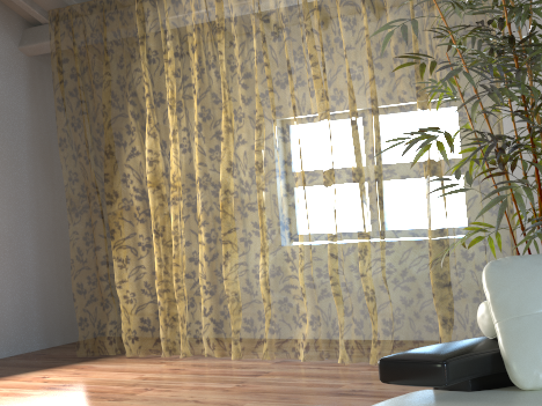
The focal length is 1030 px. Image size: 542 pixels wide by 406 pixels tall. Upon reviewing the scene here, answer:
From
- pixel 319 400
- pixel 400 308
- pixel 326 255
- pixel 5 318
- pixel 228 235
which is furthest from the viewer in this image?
pixel 228 235

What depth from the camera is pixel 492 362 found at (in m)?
3.30

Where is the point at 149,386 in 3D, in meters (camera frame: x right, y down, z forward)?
(-0.70, 1.06, 6.08)

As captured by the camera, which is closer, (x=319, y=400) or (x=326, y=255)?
(x=319, y=400)

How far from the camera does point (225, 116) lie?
78.4ft

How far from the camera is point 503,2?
14.4ft

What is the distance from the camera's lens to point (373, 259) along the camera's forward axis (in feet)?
46.5

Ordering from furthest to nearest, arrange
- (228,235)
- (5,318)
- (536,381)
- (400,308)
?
(228,235)
(400,308)
(5,318)
(536,381)

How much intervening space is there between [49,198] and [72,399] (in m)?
2.74

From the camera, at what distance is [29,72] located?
8165mm

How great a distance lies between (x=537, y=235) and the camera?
4.19m

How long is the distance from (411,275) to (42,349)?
22.9ft

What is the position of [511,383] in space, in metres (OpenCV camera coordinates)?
(0.79, 0.59, 3.42)

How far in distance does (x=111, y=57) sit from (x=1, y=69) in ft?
32.8

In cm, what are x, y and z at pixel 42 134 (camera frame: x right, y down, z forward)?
(-183, -55, 825)

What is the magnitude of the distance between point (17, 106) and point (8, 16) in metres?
0.71

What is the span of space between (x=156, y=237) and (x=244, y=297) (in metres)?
9.75

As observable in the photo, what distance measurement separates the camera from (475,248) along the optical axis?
1325 centimetres

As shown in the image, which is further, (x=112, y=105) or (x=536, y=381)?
(x=112, y=105)

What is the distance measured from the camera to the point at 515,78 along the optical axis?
4.26 meters

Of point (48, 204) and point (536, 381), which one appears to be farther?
point (48, 204)

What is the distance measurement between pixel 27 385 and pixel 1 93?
8.23 feet

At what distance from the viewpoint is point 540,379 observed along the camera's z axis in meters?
3.19
